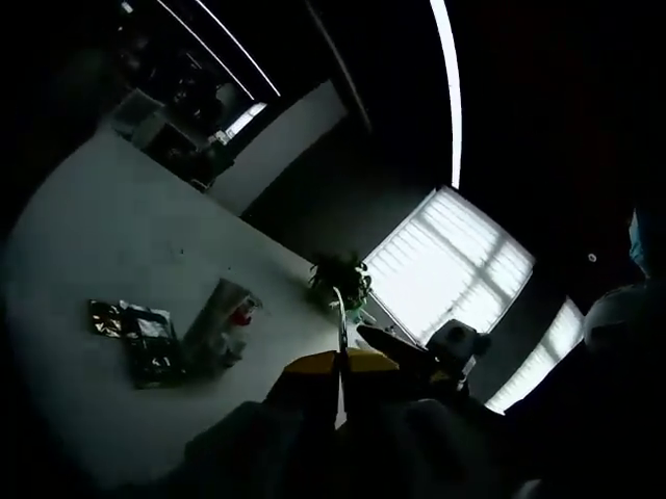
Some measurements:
[INFO] point (451, 311) distance from viewpoint: 2.23 m
[INFO] point (399, 217) range from camera: 2.83 m
[INFO] 3D dist point (229, 177) to point (399, 217): 2.35 m
[INFO] point (452, 145) camera distance: 1.81 m
[INFO] depth to point (410, 319): 2.39 m
[INFO] point (229, 177) camera distance: 2.59 m
[INFO] point (336, 253)–point (452, 145) distance: 1.97 m
